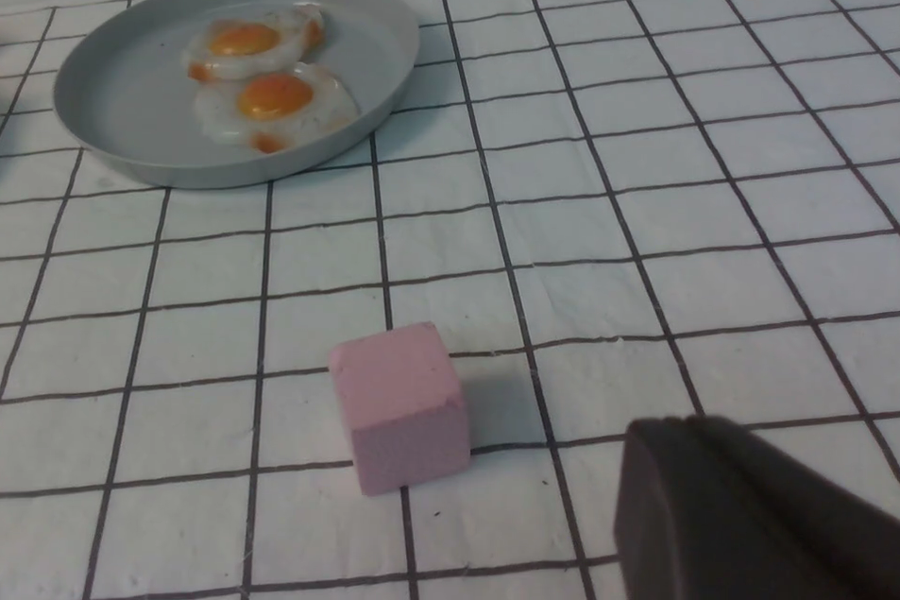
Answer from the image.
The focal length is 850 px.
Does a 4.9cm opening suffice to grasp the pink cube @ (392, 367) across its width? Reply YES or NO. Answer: YES
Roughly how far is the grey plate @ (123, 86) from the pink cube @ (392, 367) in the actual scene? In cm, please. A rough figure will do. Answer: 28cm
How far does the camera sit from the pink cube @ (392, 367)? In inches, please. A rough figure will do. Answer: 10in
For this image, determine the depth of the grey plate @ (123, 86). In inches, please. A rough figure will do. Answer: 18in
